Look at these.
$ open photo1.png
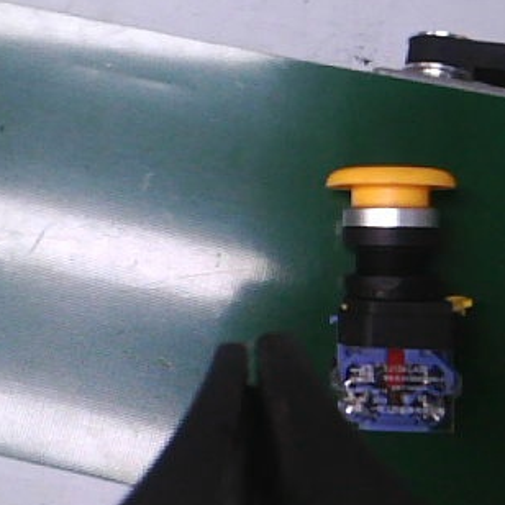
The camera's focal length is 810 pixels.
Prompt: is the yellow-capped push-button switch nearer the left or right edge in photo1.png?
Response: right

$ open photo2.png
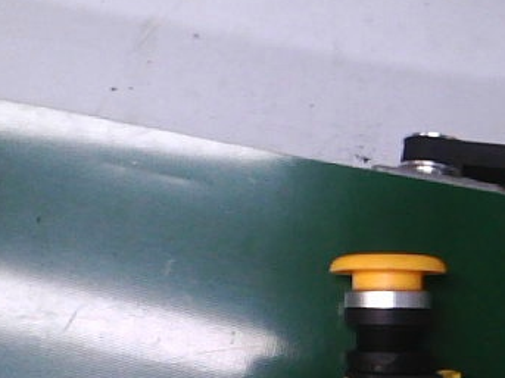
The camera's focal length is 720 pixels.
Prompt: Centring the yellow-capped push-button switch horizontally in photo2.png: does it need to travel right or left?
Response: left

